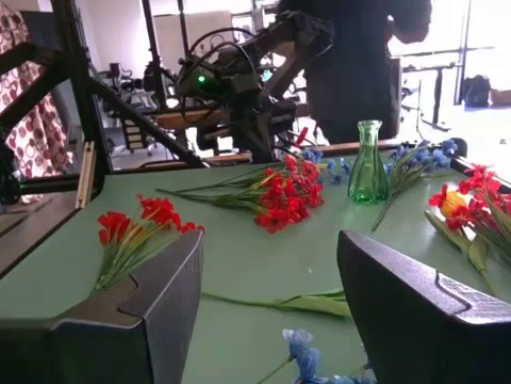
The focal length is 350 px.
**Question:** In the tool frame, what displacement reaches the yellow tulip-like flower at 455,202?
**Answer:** 26.6 cm to the right, 12.1 cm down, 32.6 cm forward.

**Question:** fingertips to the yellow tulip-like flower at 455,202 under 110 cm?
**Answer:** Yep.

